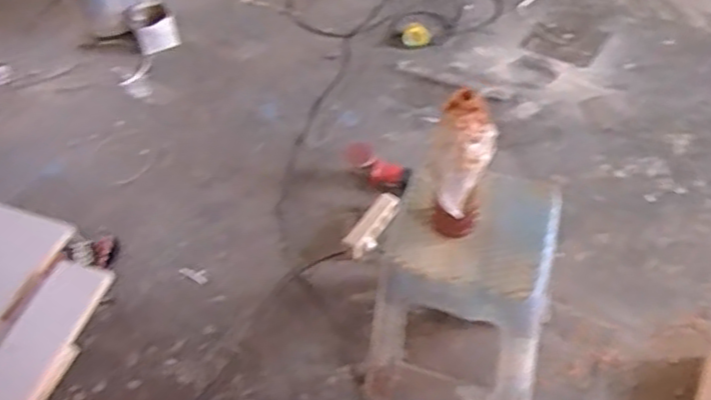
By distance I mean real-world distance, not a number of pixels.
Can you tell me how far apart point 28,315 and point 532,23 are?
193.1cm

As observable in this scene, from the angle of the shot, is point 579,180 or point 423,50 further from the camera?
point 423,50

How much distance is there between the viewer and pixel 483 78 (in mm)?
2240

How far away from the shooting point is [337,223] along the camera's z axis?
6.344ft

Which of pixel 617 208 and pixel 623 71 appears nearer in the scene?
pixel 617 208

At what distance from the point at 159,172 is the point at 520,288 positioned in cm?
125.1

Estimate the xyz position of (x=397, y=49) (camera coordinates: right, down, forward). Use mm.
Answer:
(138, -504, 2359)

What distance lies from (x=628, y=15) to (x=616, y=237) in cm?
96.8

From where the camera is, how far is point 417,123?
2.223m

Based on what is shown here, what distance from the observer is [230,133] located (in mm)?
2174

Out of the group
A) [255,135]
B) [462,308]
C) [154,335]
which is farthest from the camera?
[255,135]

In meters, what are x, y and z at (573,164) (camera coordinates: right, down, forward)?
(0.606, -0.100, 1.996)

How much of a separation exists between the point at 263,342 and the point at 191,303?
0.757 feet

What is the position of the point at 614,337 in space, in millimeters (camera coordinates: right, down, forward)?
(597, 318, 1669)

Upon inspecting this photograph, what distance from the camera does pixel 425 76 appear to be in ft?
7.441

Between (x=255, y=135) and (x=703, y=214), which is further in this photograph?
(x=255, y=135)

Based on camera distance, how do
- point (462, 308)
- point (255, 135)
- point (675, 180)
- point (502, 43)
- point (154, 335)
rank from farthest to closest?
point (502, 43)
point (255, 135)
point (675, 180)
point (154, 335)
point (462, 308)

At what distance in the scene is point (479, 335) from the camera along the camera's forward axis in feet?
5.491

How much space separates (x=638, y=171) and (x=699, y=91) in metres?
0.407

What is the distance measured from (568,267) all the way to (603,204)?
230 millimetres

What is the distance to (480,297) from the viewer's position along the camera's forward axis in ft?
4.155

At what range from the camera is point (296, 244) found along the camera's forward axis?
1863mm

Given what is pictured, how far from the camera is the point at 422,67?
229.8 centimetres
